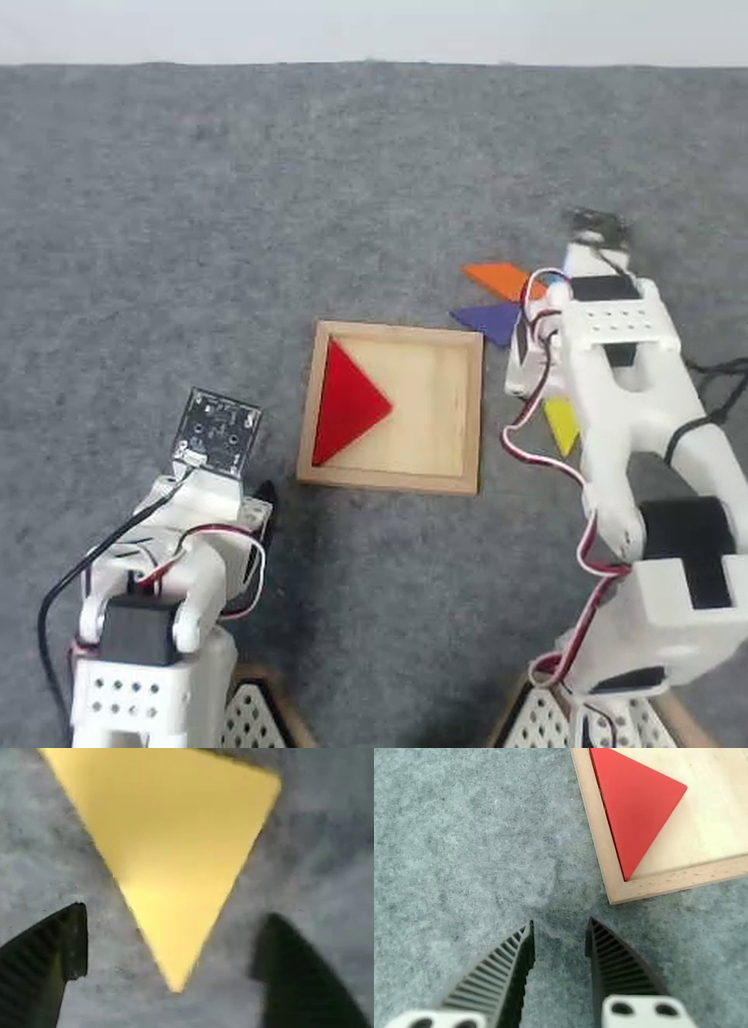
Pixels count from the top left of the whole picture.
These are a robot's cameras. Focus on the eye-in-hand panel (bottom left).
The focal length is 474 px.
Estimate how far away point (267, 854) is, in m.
0.133
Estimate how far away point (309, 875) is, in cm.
13.5
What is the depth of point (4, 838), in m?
0.135
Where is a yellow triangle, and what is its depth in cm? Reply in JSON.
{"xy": [167, 822], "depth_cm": 12.4}
